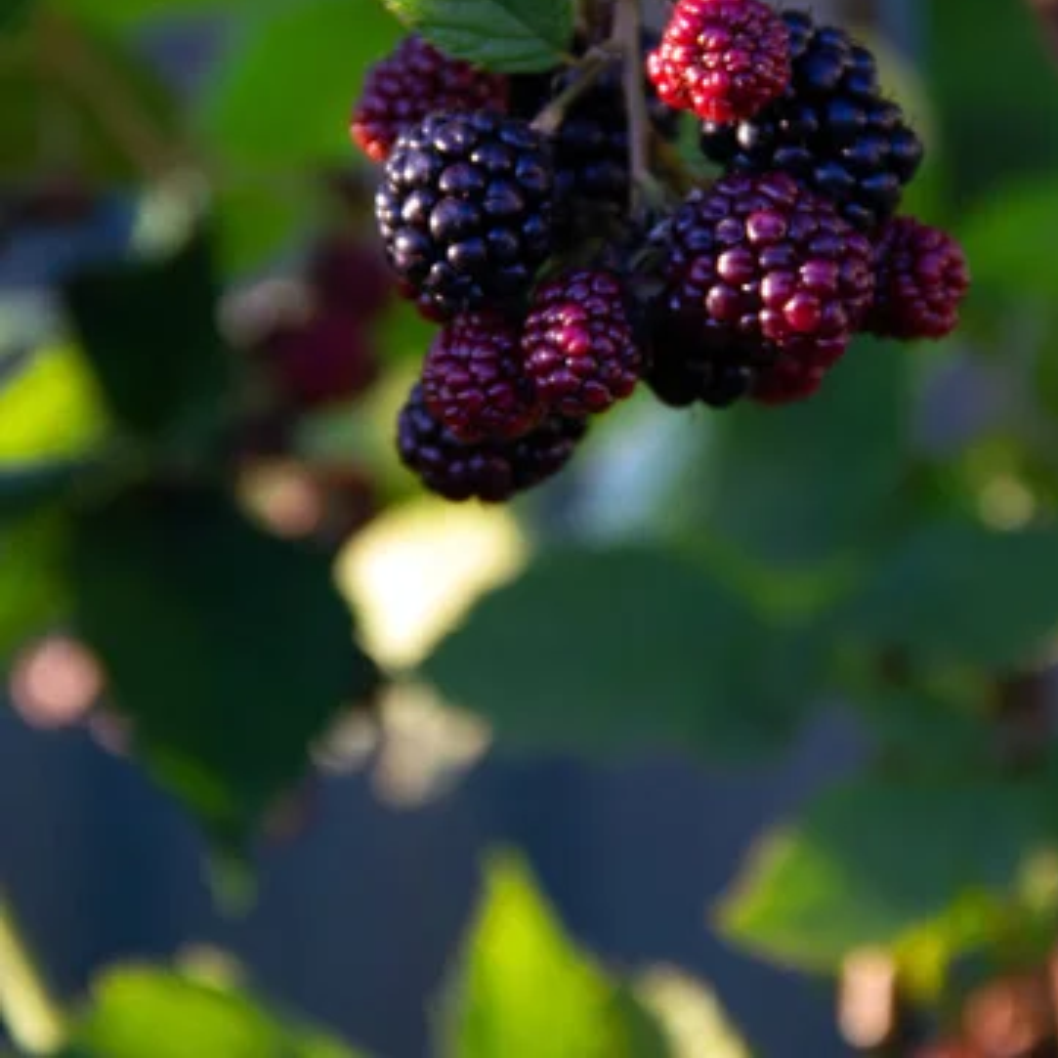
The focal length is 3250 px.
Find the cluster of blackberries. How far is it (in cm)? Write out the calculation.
Position in the image: (628, 262)
Opposite edges: (405, 291), (915, 162)
Apparent size = √((915 - 405)² + (291 - 162)²) = 526 px
Real size ≈ 5.6 cm
Distance = focal length · real size / apparent size = 3250 · 5.6 / 526 = 34.6 cm
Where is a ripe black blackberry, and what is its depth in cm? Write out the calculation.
Position in the image: (827, 130)
Opposite edges: (786, 92), (901, 194)
Apparent size = √((901 - 786)² + (194 - 92)²) = 154 px
Real size ≈ 1.6 cm
Distance = focal length · real size / apparent size = 3250 · 1.6 / 154 = 33.8 cm
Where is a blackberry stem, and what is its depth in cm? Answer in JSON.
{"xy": [634, 89], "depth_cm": 35.0}
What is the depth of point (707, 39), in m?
0.332
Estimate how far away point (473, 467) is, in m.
0.358
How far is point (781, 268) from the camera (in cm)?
33.2
